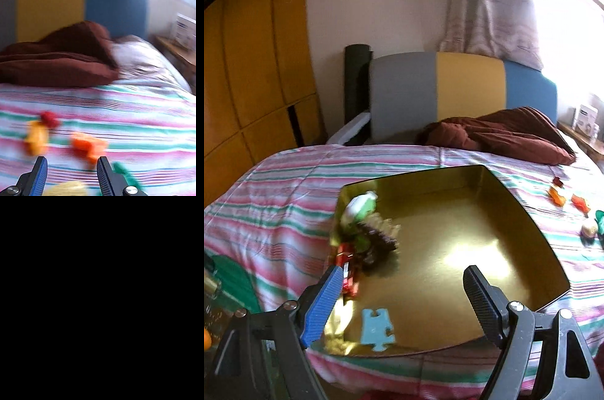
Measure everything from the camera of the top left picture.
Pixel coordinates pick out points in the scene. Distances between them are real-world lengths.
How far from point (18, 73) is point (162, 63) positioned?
54.3 centimetres

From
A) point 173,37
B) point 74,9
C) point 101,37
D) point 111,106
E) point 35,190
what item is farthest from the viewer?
point 173,37

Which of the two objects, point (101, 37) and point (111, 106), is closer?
point (111, 106)

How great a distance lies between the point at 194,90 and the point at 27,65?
0.947m

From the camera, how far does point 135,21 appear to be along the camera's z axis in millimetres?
820

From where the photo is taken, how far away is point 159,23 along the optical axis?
3.571ft

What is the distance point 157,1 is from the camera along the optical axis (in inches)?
39.18

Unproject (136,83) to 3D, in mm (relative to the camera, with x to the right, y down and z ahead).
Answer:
(122, -49, 476)

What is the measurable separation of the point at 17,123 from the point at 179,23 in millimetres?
1109

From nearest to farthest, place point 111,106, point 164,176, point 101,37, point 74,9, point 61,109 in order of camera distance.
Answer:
point 164,176
point 61,109
point 111,106
point 101,37
point 74,9

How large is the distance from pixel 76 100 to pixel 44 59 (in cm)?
14.5

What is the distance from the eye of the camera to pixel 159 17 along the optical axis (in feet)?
3.488

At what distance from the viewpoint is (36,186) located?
75 millimetres

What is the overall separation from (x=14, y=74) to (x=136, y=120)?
320 mm

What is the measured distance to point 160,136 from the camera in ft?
1.026

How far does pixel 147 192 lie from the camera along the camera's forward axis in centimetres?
21.0

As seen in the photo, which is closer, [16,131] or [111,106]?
[16,131]

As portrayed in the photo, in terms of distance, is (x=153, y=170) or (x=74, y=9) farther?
(x=74, y=9)

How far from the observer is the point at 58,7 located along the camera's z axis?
737 mm

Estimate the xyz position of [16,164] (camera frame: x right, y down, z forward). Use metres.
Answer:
(-0.128, 0.106, 0.209)

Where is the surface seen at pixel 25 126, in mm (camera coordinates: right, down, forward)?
(-139, 54, 274)

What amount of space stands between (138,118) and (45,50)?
14.75 inches

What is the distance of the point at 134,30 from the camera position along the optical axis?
0.840 metres
